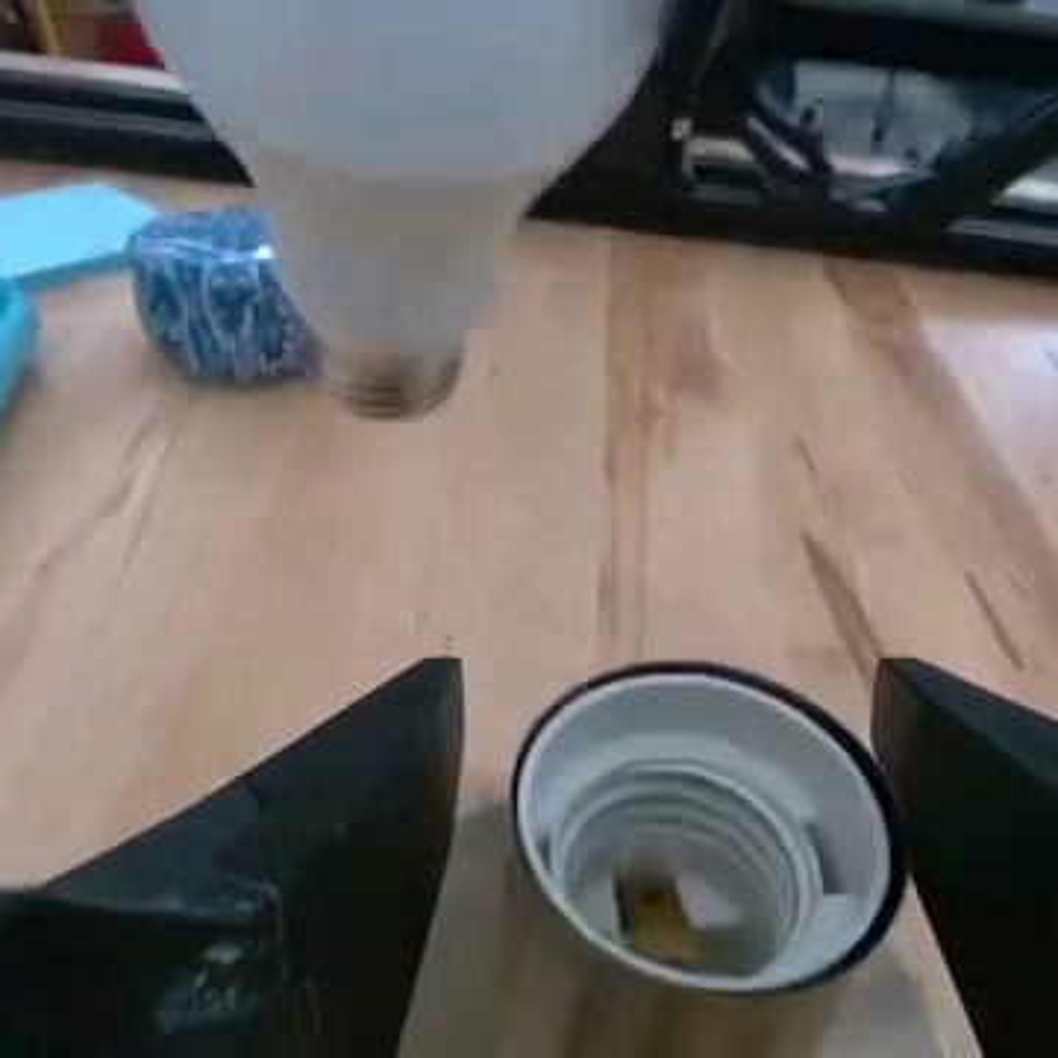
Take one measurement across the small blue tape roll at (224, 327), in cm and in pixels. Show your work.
Physical span ~ 5.9 cm
Edges: (176, 216), (253, 384)
Apparent span = sqrt((253 - 176)**2 + (384 - 216)**2) = 185 px
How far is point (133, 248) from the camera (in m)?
0.275
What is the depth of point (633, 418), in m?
0.308
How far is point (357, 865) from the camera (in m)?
0.068
